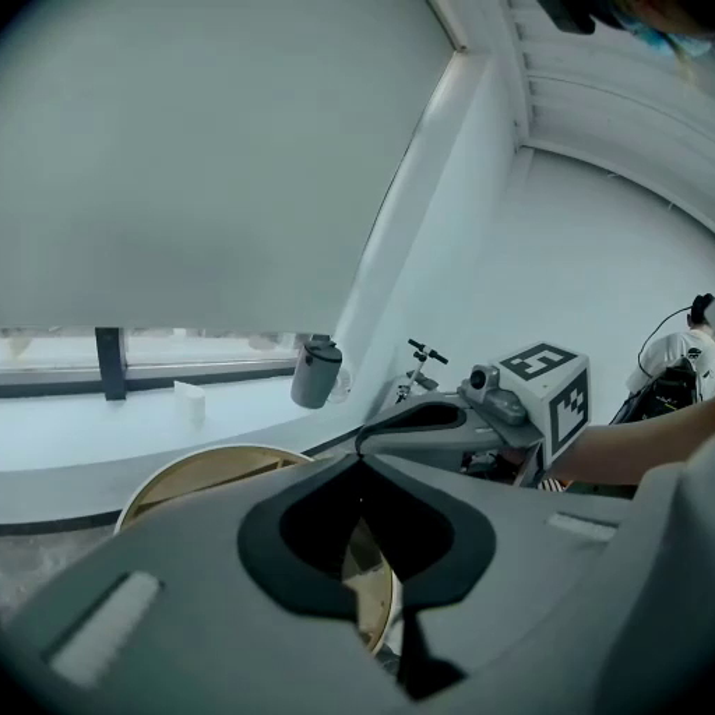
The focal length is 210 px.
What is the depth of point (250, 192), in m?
0.506
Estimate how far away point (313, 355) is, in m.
0.874
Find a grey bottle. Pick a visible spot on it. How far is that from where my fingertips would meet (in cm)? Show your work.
Where the fingertips would meet: at (376, 448), depth ≈ 11.0 cm
Grey bottle: at (314, 370), depth ≈ 89.2 cm
Forward = object depth − fingertip depth = 89.2 − 11.0 = 78.2 cm
Right of the fingertips ≈ -21.2 cm
Down from the fingertips ≈ 3.0 cm
Straight-line distance = √(forward² + right² + down²) = √(78.2² + (-21.2)² + 3.0²) = 81.1 cm
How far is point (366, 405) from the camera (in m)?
1.355
